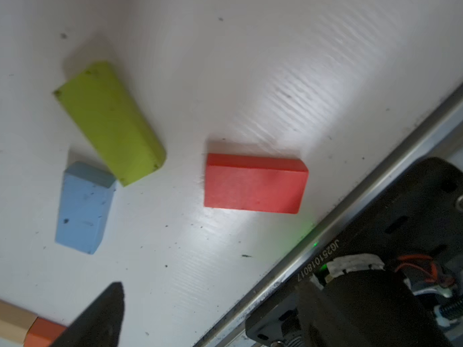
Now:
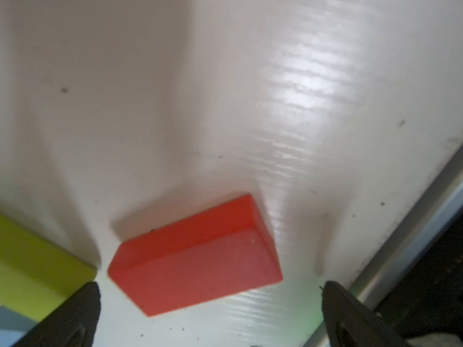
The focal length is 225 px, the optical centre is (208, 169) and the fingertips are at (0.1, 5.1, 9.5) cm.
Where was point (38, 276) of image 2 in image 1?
[144, 142]
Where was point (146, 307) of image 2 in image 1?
[207, 198]
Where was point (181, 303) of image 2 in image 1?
[231, 205]
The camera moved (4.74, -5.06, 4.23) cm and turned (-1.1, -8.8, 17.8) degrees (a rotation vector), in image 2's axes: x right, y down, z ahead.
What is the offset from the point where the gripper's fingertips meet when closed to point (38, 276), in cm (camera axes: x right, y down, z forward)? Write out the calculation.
Same point in image 1: (144, 142)
Lens distortion: small
With the camera's turn undone = (144, 142) rotated by (1.1, 8.8, -17.8) degrees = (174, 154)
Parallax in x = 174 - 38 = 136 px
Pixels from centre = 174 - 208 = -34 px
Depth = (focal length * move right - pixels from centre * move ahead) / parallax = (225 * 4.74 - (-34) * 4.23) / 136 = (1066.5 - (-143.82)) / 136 = 1210.32 / 136 = 8.9 cm
Right of the camera: about -6.7 cm
Down from the camera: about 4.0 cm
Offset = (right, down, depth) - fingertips = (-6.7, 4.0, 8.9) - (0.1, 5.1, 9.5) = (-6.8, -1.1, -0.6) cm
Between the fingers? no
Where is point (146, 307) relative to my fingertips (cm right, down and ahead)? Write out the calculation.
Same point in image 1: (207, 198)
Lens distortion: small
With the camera's turn undone = (207, 198) rotated by (1.1, 8.8, -17.8) degrees = (250, 188)
Parallax in y = 188 - 307 = -119 px
Pixels from centre = 188 - 169 = 19 px
Depth = (focal length * move down - pixels from centre * move ahead) / parallax = (225 * (-5.06) - 19 * 4.23) / (-119) = (-1138.5 - 80.37) / (-119) = -1218.87 / (-119) = 10.2 cm
Right of the camera: about -2.9 cm
Down from the camera: about 5.8 cm
Offset = (right, down, depth) - fingertips = (-2.9, 5.8, 10.2) - (0.1, 5.1, 9.5) = (-3.0, 0.7, 0.7) cm
Between the fingers? maybe
